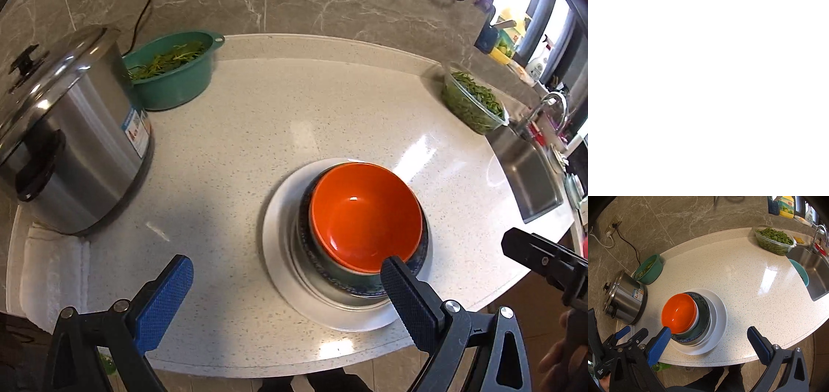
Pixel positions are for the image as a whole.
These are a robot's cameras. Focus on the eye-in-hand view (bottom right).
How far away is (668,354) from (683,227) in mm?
587

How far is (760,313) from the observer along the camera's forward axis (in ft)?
0.824

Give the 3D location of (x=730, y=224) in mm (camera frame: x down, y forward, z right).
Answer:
(-414, 365, 116)

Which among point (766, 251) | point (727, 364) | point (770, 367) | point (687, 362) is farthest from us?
point (766, 251)

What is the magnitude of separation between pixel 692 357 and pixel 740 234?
24.72 inches

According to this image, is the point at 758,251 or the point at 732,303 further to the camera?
the point at 758,251

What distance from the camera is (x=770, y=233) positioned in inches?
12.03

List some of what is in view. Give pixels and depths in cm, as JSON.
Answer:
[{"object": "dark green bowl", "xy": [703, 312], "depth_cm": 24.2}]

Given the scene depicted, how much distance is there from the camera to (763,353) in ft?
0.212

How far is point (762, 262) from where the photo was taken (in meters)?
0.326

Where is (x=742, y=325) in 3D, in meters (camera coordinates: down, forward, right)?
(0.071, 0.254, 0.100)

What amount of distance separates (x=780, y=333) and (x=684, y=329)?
0.910 ft

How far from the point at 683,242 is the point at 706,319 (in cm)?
46.4

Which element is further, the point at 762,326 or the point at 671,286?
the point at 671,286

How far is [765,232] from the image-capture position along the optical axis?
1.093 ft

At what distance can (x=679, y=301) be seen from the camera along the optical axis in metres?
0.259

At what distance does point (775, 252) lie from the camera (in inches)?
12.54

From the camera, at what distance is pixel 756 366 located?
0.714 metres
